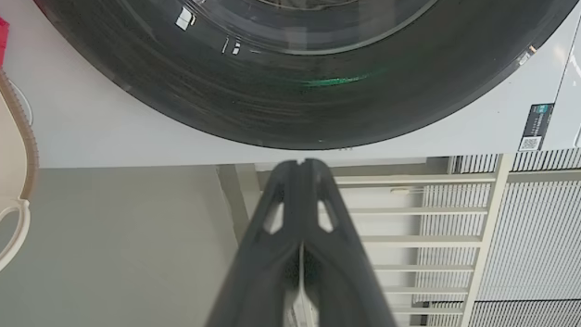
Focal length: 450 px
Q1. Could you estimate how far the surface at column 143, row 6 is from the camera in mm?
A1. 421 millimeters from the camera.

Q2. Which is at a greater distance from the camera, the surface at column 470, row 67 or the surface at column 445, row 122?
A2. That would be the surface at column 445, row 122.

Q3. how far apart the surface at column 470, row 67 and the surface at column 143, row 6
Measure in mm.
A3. That's roughly 312 millimeters.

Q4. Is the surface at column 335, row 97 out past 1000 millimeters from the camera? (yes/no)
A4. no

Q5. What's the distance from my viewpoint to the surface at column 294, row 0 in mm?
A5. Maybe 447 millimeters.

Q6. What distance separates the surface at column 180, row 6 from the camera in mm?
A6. It's 438 millimeters away.

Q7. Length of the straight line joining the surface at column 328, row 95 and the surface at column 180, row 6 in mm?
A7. The distance is about 171 millimeters.

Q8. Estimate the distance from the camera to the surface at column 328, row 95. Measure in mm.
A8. The surface at column 328, row 95 sits about 458 millimeters away.

